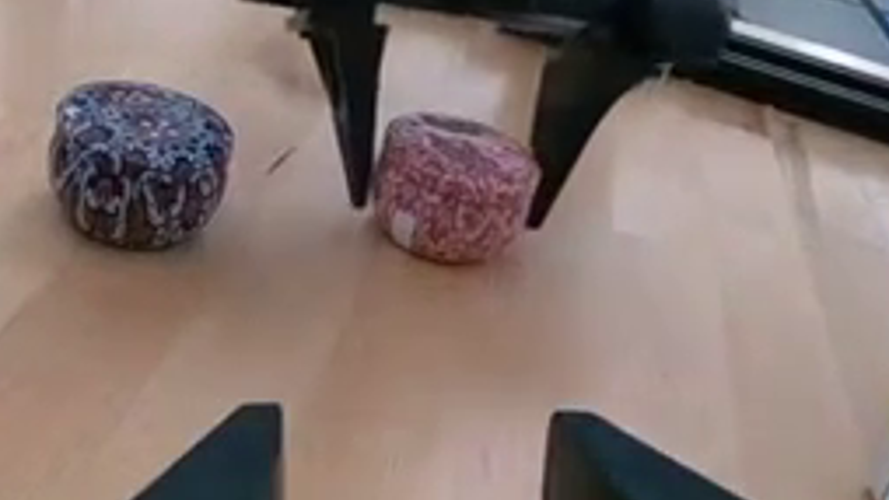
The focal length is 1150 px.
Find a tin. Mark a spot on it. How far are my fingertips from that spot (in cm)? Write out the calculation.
Where the fingertips would meet: pixel (429, 464), depth ~ 10.9 cm
Tin: pixel (456, 190), depth ~ 41.9 cm
Ahead = object depth - fingertip depth = 41.9 - 10.9 = 31.0 cm
Right of the fingertips ~ 4.0 cm
Down from the fingertips ~ -4.8 cm
Distance = sqrt(ahead**2 + right**2 + down**2) = sqrt(31.0**2 + 4.0**2 + (-4.8)**2) = 31.6 cm
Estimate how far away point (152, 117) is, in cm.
38.6
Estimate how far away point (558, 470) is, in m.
0.10
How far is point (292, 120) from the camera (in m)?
0.51
